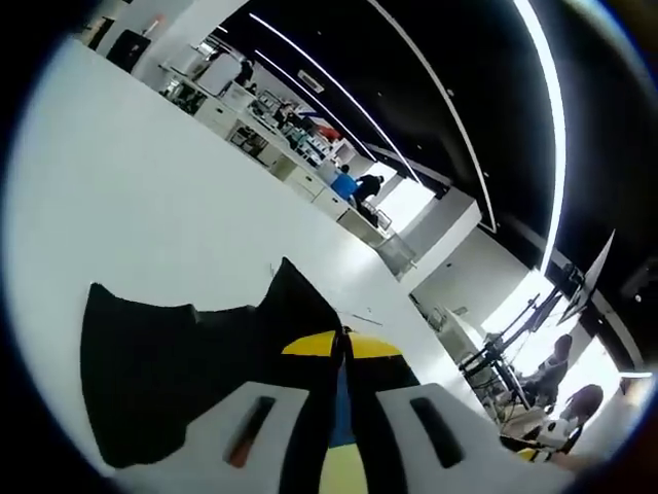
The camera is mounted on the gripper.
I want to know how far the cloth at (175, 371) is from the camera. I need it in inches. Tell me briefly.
Its depth is about 4.1 inches.
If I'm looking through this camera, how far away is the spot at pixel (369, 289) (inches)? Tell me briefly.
The depth is 23.8 inches.
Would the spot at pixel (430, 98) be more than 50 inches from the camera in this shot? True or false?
True.
